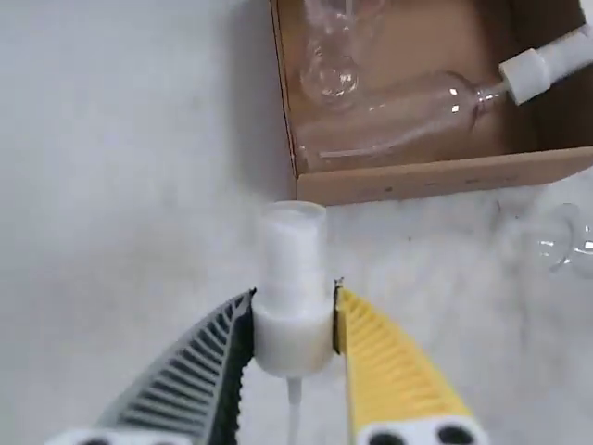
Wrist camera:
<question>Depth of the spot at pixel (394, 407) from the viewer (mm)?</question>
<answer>85 millimeters</answer>
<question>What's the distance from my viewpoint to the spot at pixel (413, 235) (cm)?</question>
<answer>24.0 centimeters</answer>
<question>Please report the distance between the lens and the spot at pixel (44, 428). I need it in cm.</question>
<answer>22.1 centimeters</answer>
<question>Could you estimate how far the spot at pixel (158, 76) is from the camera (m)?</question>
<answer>0.264 meters</answer>
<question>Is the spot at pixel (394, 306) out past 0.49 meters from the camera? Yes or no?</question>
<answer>no</answer>
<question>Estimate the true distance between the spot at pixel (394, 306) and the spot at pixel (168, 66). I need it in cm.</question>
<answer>20.1 centimeters</answer>
